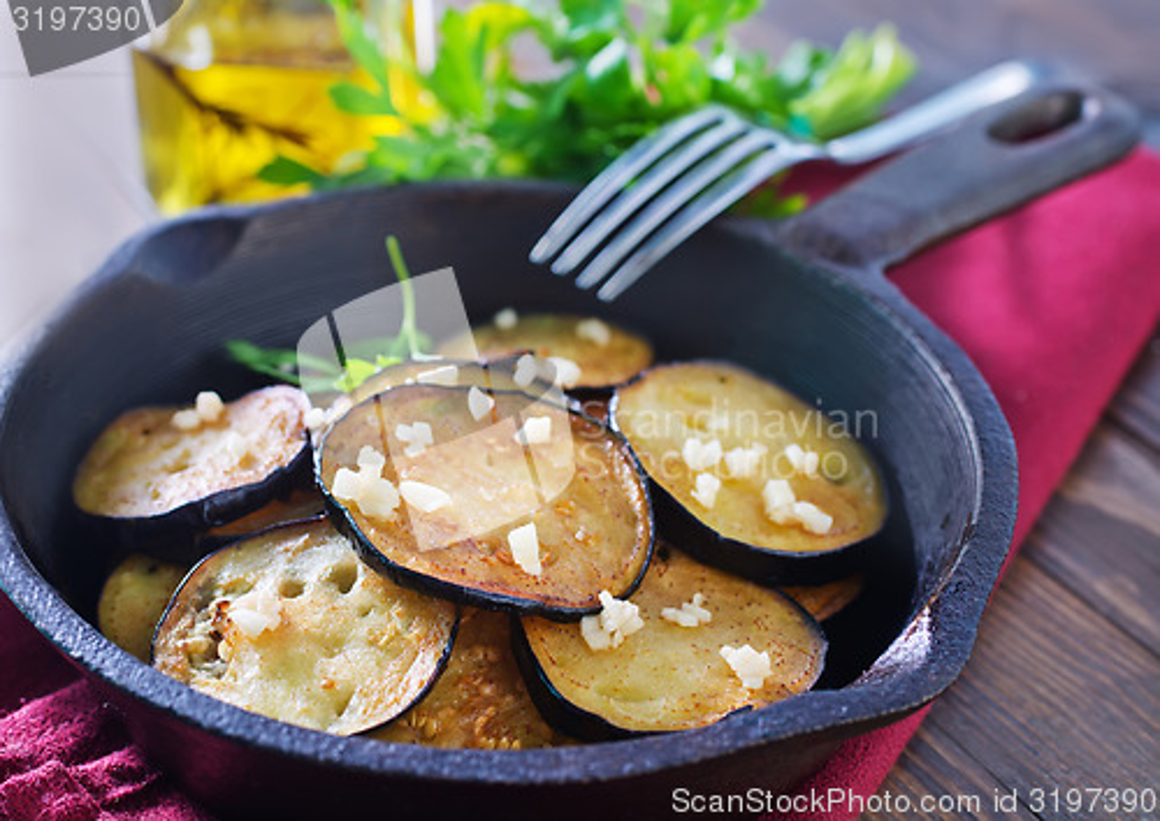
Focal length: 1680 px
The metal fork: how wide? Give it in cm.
2.2 cm
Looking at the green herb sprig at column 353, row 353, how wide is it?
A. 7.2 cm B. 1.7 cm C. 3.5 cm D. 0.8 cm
C
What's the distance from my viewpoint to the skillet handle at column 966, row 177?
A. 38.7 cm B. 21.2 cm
A
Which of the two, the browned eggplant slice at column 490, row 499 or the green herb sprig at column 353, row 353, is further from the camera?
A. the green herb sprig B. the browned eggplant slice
A
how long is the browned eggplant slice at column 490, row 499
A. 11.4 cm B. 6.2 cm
B
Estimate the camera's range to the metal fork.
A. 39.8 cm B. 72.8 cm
A
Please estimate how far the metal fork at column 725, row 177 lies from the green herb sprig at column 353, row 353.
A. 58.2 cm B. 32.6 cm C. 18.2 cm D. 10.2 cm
D
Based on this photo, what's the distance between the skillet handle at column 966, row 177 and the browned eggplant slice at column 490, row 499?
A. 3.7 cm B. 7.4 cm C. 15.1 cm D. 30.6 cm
C
